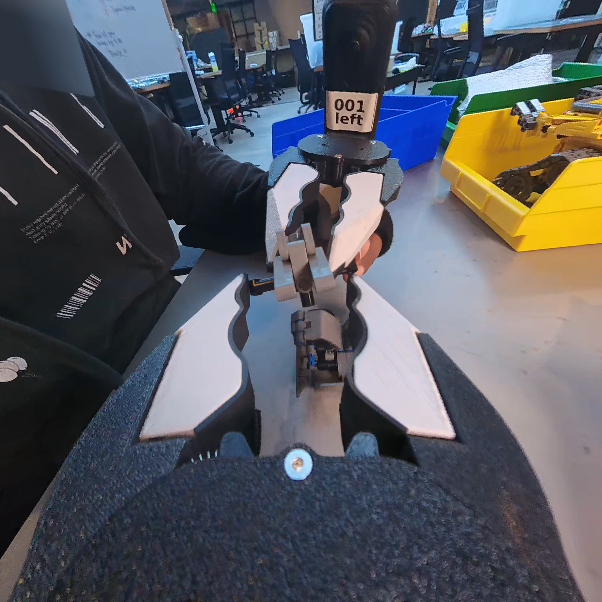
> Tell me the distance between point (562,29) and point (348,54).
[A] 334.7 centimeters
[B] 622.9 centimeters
[A] 334.7 centimeters
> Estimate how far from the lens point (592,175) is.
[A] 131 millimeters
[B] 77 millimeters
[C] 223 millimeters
[C] 223 millimeters
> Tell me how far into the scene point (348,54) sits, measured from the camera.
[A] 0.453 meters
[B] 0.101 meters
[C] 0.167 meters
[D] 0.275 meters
[C] 0.167 meters
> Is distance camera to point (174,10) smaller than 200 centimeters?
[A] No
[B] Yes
[A] No
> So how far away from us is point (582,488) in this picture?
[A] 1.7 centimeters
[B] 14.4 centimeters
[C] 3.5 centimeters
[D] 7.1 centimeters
[B] 14.4 centimeters
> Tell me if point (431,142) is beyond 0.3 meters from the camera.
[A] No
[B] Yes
[B] Yes
